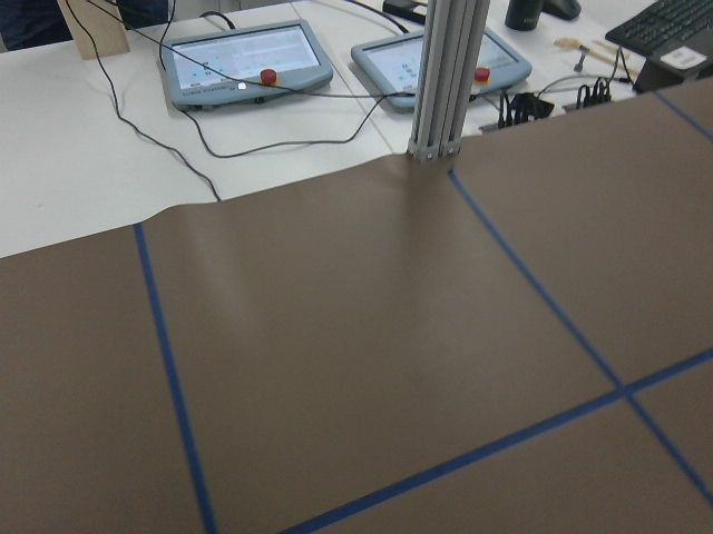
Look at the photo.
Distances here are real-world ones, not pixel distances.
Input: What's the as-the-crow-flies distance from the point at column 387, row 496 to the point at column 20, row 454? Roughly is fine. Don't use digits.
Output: Thirty-three centimetres
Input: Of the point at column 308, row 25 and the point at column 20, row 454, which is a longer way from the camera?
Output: The point at column 308, row 25
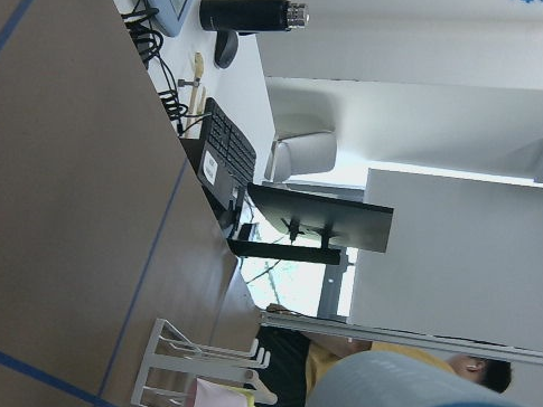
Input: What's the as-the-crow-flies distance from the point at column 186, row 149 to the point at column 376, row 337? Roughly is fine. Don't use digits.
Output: Seventy-seven centimetres
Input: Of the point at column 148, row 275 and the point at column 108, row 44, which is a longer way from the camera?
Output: The point at column 148, row 275
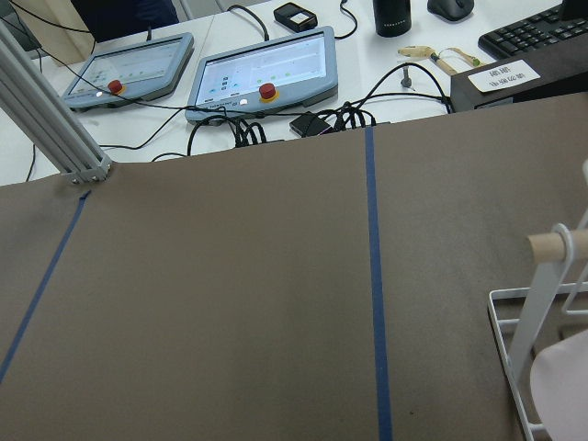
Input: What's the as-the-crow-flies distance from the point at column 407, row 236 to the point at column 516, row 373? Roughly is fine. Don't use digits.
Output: Sixteen centimetres
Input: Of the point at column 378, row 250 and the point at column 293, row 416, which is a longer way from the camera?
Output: The point at column 378, row 250
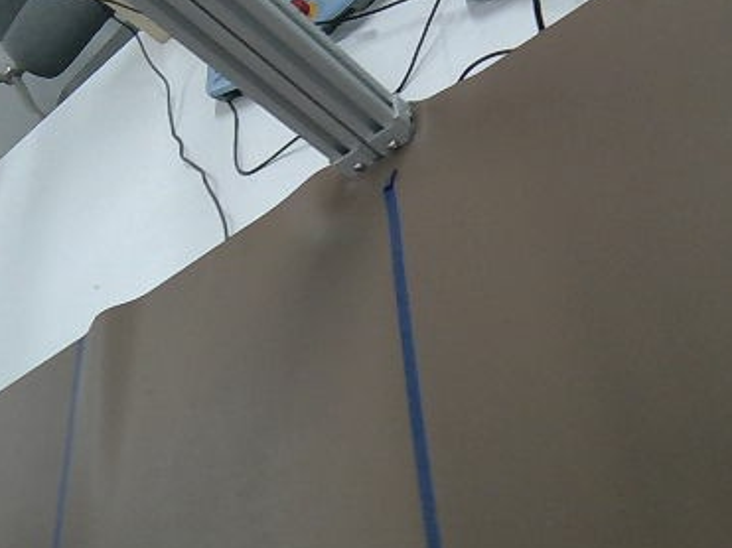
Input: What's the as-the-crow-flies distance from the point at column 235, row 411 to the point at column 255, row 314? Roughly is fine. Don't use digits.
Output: Eight centimetres
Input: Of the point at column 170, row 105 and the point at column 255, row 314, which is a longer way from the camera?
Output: The point at column 170, row 105
